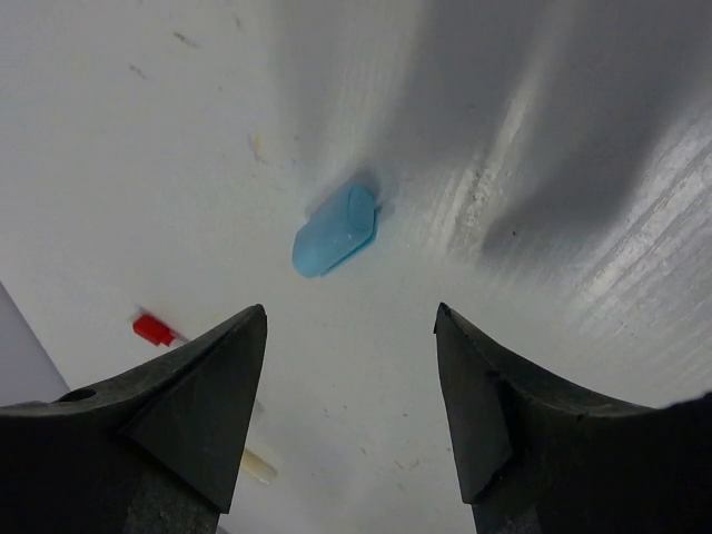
Operator: So which is further, point <505, 104> or point <46, 48>?
Robot: point <46, 48>
Operator: Compute the depth of point <654, 188> in camera coordinates. I need it in centimetres.
Robot: 11.7
Operator: Estimate how far point <505, 104> lies from point <329, 18> in the physical scene. I need it in centimetres.
Robot: 5.9
Operator: Need depth of point <329, 18> from the camera. I need it in centimetres.
Robot: 13.2
Operator: How far is point <95, 31> from me, looking through this camera, in centimetres?
Robot: 18.3
Operator: Point <165, 346> nearer to the lens than point <414, 415>?
Robot: no
